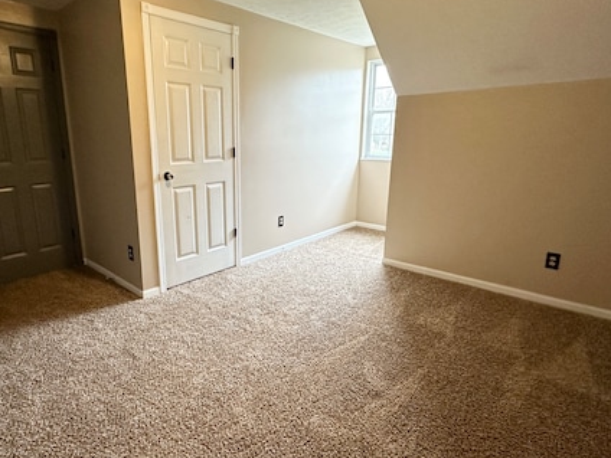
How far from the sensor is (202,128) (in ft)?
9.14

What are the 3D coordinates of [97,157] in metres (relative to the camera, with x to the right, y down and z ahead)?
(-1.66, -0.57, 2.72)

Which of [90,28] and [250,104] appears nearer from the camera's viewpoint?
[90,28]

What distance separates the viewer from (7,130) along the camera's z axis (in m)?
2.56

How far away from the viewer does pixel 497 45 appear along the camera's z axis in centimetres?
254

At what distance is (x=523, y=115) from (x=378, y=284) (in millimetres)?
1575

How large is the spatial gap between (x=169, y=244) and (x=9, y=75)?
1780mm

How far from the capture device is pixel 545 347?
2.33 meters

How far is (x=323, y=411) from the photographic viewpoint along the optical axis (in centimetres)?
168

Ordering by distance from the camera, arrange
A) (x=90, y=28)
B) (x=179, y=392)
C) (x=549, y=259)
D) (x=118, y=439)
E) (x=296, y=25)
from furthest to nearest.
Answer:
(x=296, y=25) > (x=549, y=259) > (x=90, y=28) > (x=179, y=392) > (x=118, y=439)

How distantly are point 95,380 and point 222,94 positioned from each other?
2.20 meters

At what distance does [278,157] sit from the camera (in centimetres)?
357

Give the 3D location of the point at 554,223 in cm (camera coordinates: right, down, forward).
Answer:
(167, -4, 283)

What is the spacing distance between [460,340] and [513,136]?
1.52m

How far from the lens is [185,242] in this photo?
9.41 ft

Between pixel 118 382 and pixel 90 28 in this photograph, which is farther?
pixel 90 28

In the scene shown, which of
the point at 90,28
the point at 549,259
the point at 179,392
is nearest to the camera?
the point at 179,392

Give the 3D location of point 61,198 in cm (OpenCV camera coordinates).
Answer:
(-216, -27, 298)

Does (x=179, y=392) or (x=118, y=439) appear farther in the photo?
(x=179, y=392)

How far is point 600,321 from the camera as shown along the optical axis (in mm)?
2688

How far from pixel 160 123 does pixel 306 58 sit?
1.80 meters

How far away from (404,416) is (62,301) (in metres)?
2.35

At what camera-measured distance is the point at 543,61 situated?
254 centimetres
